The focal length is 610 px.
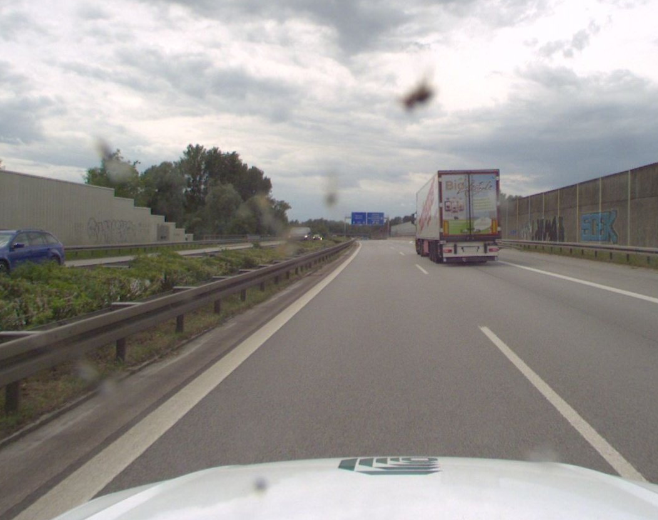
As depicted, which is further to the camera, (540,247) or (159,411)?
(540,247)

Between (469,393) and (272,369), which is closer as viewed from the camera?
(469,393)

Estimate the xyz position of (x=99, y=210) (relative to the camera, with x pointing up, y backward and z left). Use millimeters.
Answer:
(3346, -42190, 15109)

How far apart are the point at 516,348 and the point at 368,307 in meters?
5.08

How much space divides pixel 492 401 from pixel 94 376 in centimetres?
400

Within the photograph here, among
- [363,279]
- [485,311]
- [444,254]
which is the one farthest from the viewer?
[444,254]

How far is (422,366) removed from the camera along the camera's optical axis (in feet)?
22.3

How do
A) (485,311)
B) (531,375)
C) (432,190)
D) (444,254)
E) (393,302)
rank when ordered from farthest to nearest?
(432,190) → (444,254) → (393,302) → (485,311) → (531,375)

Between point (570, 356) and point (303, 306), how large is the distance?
6658mm

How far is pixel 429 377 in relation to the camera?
6245mm

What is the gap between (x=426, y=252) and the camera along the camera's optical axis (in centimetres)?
3481

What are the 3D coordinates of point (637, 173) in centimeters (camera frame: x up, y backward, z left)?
(392, -2658, -1429)

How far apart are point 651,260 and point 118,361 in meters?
20.4

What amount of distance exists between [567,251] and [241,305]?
25.9 meters

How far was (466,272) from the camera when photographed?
21.1m

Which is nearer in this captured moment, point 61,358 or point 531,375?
point 61,358

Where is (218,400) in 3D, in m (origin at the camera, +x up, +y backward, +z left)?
(-1.26, -5.80, 0.99)

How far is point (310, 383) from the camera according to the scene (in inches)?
244

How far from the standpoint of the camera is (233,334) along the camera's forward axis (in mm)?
9487

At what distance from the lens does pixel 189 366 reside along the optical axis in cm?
734

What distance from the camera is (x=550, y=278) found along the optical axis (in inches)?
689

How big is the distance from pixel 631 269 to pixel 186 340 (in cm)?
1673

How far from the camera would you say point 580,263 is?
24.2 meters
